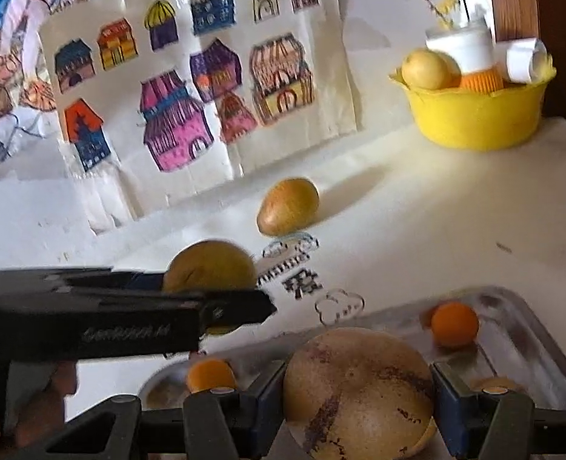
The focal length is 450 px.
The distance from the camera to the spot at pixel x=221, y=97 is 51.7 cm.
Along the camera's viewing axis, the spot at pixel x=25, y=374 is 17.3 cm out.
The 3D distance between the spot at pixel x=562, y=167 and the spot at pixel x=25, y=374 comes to 54.0 cm.
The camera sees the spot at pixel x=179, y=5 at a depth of 45.1 cm.
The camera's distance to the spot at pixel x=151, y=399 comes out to 32.8 cm.
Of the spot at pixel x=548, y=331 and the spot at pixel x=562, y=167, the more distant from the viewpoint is the spot at pixel x=562, y=167.
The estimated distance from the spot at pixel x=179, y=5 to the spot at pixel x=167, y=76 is 8.2 cm.
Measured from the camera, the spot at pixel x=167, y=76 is 48.4 cm away.
